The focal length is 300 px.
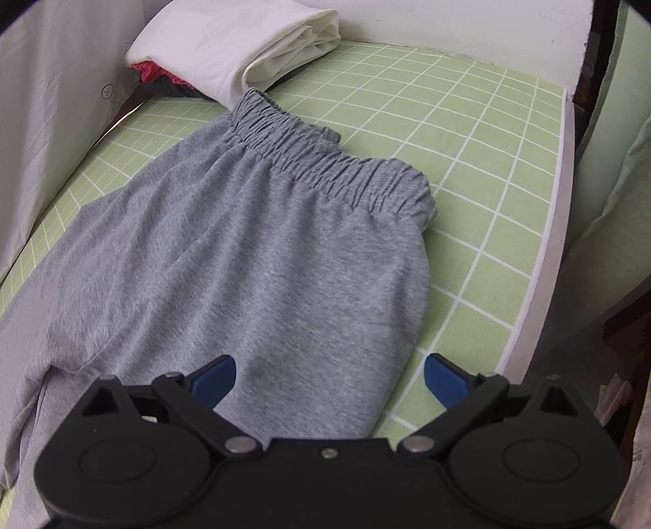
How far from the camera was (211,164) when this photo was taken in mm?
235

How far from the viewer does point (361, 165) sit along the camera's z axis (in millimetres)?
191

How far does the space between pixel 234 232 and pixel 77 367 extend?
0.171 m

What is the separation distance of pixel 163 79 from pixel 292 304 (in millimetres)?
445

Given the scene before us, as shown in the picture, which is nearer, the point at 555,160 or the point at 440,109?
the point at 555,160

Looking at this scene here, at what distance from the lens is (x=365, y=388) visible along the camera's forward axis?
0.140 metres

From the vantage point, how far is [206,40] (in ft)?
0.872

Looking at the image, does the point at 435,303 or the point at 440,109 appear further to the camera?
the point at 440,109

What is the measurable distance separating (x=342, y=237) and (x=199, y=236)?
104mm

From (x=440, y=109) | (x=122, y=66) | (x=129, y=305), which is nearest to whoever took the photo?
(x=129, y=305)

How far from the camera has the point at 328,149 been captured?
7.95 inches

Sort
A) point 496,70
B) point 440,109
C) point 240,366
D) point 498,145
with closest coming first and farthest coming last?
1. point 240,366
2. point 498,145
3. point 440,109
4. point 496,70

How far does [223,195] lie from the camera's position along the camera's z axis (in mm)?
211

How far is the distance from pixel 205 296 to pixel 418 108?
0.258 meters

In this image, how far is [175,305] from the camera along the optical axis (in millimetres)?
181

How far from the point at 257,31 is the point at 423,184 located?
0.307 metres

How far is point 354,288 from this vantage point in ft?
0.551

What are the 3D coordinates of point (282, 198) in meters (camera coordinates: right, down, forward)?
(-0.034, -0.056, 0.197)

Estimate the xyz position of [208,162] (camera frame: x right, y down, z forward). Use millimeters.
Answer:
(-107, -103, 234)

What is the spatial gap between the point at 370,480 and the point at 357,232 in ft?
0.484

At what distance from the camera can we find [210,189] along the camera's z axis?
8.24 inches

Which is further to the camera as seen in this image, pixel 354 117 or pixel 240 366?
pixel 354 117

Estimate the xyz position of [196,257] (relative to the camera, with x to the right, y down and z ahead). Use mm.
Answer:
(-92, -16, 193)
